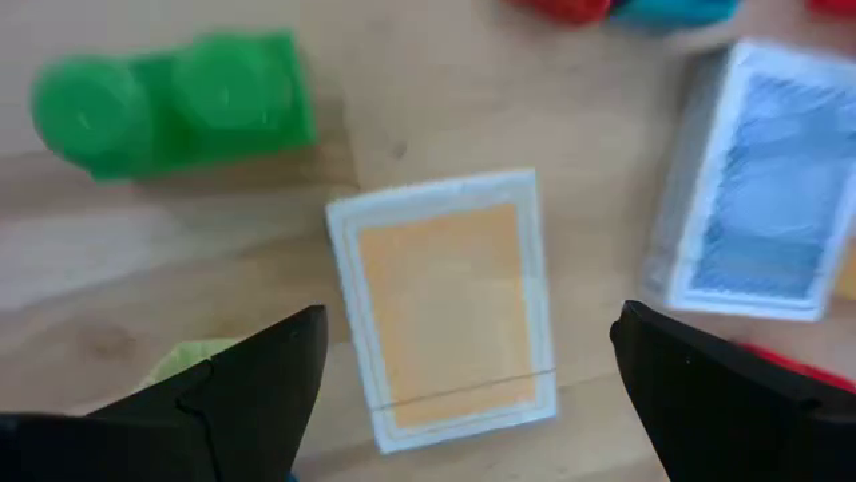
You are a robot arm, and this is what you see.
Suppose the robot spins its wrist half a turn around the camera's viewing axis. Would the orange card at (448, 301) then appear right or left of the blue card at (763, 201)?
=> right
Which half of the picture would contain the blue card at (763, 201), left or right, after a flip that keeps the top and bottom edges where they are?
=> left
